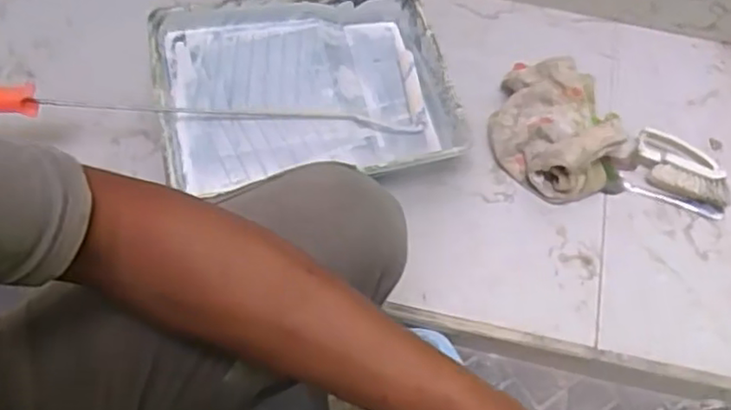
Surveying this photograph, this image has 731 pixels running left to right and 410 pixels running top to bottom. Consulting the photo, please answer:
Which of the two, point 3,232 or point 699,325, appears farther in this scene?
point 699,325

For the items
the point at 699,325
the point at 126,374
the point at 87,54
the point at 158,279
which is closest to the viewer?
the point at 158,279

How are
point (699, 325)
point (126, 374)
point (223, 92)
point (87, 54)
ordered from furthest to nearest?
1. point (87, 54)
2. point (223, 92)
3. point (699, 325)
4. point (126, 374)

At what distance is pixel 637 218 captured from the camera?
0.777 meters

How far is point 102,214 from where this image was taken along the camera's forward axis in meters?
0.355

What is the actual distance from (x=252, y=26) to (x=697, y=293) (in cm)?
63.6

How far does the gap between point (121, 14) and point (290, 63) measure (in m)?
0.317

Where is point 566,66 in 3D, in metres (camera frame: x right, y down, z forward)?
(0.238, -0.165, 0.770)

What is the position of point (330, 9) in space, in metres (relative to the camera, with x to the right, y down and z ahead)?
(-0.047, -0.260, 0.867)

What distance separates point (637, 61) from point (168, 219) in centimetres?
74.3

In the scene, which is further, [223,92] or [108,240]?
[223,92]

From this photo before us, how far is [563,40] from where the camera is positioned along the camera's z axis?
905mm

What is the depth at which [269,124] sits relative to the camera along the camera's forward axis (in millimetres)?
783

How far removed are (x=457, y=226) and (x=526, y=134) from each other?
135 mm

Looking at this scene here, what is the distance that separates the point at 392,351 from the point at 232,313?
0.090 m

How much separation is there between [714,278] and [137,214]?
65.9 cm

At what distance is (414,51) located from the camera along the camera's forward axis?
0.852 m

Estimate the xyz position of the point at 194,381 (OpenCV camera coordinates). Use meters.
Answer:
(-0.113, 0.116, 0.425)

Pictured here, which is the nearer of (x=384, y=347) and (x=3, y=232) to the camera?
(x=3, y=232)

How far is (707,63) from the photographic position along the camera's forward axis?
2.966ft

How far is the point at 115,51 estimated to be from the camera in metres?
0.946

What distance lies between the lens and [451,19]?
3.061 feet

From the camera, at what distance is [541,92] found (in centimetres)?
75.9
